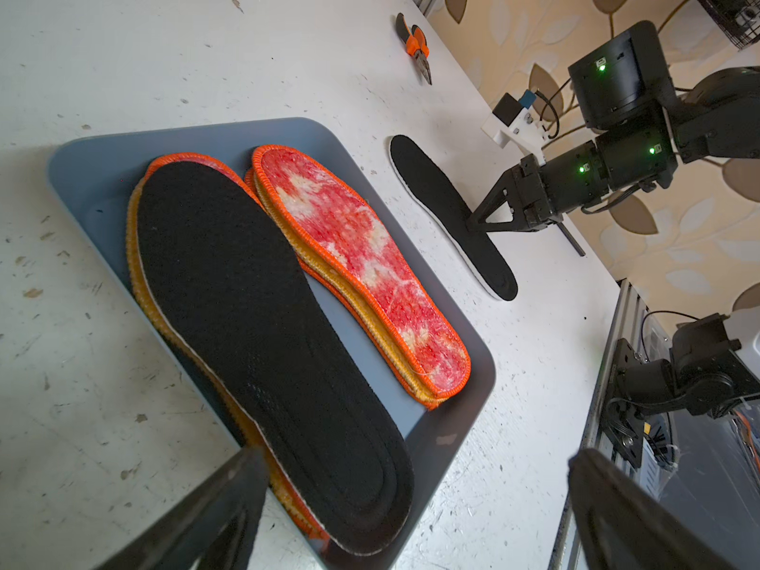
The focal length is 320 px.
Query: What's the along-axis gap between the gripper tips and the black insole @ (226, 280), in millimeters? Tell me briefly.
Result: I'd say 101 millimeters.
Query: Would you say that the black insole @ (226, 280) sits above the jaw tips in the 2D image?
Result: Yes.
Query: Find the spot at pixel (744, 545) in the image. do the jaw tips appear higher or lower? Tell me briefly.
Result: The jaw tips are higher in the image.
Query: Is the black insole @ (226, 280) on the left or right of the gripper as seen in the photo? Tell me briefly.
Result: Confirmed: left.
